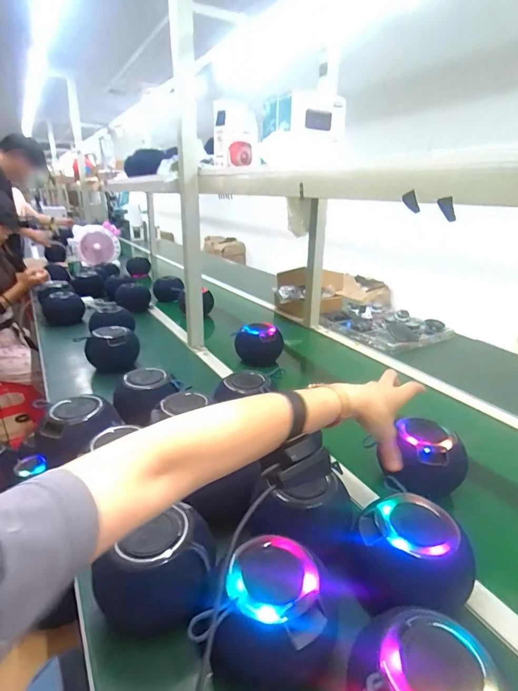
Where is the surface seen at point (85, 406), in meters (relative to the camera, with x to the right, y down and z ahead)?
(-0.299, 0.104, 0.666)

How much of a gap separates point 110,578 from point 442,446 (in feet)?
1.58

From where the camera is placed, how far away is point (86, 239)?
7.490ft

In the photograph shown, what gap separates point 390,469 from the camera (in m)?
0.52

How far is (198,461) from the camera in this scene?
337mm

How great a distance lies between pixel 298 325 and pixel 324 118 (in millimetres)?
664

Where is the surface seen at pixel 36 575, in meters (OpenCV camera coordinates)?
(-0.127, 0.131, 0.220)

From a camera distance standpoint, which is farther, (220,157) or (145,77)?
(145,77)

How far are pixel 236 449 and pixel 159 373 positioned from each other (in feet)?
1.51

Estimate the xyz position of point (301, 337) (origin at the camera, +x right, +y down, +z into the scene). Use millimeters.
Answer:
(160, -31, 1459)

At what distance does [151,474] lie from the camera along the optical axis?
31.4cm

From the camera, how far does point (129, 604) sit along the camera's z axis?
0.43m

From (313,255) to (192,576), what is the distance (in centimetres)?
109.8

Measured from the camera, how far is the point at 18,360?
162.1 cm

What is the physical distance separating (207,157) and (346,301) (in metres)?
0.72

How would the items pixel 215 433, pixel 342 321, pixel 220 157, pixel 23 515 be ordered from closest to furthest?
pixel 23 515 < pixel 215 433 < pixel 220 157 < pixel 342 321

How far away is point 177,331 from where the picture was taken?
1.36 metres

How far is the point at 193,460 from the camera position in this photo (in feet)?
1.10

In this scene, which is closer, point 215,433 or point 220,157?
point 215,433

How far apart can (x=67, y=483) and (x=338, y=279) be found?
1479mm

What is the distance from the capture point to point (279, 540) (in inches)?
16.57

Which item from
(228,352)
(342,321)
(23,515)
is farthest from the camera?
(228,352)

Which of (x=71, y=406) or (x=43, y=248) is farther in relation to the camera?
(x=43, y=248)
